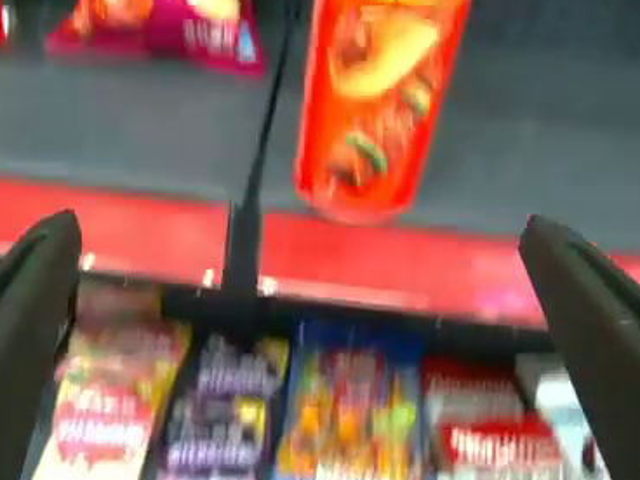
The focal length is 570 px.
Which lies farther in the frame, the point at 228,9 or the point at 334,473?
the point at 334,473

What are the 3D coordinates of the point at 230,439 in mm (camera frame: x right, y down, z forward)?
(-97, 213, 597)

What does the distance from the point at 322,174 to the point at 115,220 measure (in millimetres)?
105

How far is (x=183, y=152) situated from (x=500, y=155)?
0.192 m

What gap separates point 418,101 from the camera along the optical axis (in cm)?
25.2

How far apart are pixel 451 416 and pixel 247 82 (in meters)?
0.444

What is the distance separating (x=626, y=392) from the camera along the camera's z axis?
0.095m

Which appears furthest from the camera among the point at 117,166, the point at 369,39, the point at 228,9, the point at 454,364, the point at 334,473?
the point at 454,364

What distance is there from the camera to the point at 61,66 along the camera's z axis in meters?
0.392

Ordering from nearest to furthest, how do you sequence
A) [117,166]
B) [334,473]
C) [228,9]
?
[117,166] < [228,9] < [334,473]

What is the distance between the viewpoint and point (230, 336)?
716 millimetres

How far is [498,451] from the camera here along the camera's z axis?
0.617 meters

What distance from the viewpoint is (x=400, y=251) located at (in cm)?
28.3

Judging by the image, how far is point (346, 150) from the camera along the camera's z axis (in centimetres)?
26.3

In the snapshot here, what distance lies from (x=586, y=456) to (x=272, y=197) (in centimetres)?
52.3

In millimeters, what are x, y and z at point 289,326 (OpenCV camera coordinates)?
(-42, 111, 731)

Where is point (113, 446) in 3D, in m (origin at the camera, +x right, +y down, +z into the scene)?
(-0.209, 0.208, 0.551)

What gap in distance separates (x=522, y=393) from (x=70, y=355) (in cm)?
53.4

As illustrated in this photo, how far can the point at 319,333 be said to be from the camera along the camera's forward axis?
27.95 inches

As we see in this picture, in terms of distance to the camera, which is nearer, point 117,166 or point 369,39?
point 369,39

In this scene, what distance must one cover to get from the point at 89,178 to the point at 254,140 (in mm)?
104

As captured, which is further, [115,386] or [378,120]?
[115,386]

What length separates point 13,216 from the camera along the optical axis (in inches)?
10.93
